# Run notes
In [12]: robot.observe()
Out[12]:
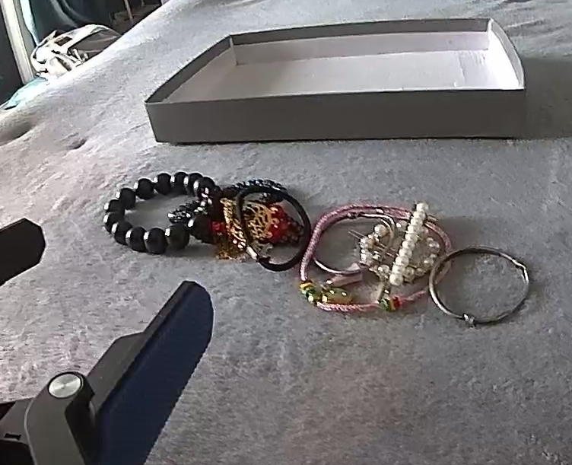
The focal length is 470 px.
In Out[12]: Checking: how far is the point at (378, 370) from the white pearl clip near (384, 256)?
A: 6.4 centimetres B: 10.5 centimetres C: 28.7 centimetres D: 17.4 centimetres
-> A: 6.4 centimetres
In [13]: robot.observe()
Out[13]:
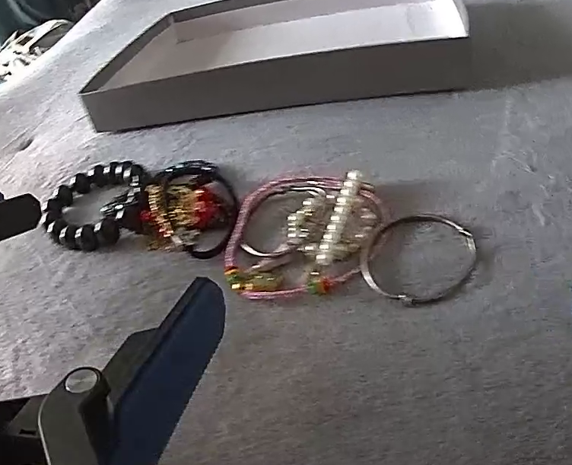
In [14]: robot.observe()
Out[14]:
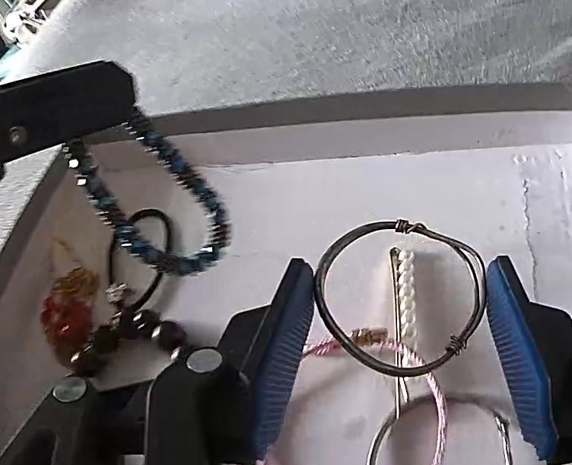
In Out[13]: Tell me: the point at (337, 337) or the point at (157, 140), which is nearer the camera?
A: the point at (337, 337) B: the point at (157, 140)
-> A: the point at (337, 337)
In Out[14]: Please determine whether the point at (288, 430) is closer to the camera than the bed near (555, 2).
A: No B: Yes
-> B: Yes
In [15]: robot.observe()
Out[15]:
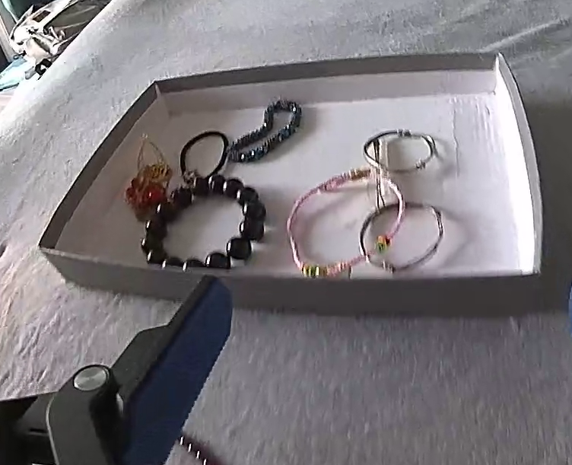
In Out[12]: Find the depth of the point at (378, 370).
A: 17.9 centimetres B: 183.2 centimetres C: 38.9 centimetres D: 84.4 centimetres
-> A: 17.9 centimetres
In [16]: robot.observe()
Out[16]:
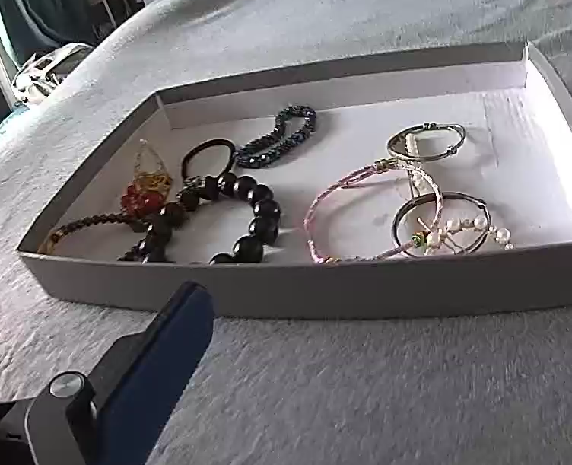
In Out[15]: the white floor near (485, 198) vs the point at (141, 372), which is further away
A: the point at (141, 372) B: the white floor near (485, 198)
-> B: the white floor near (485, 198)
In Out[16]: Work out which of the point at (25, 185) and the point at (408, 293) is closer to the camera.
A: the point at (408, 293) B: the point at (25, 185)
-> A: the point at (408, 293)
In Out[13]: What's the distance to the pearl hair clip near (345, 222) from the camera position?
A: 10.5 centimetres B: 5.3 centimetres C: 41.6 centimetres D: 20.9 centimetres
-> D: 20.9 centimetres
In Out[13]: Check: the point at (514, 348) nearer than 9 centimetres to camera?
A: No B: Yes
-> A: No
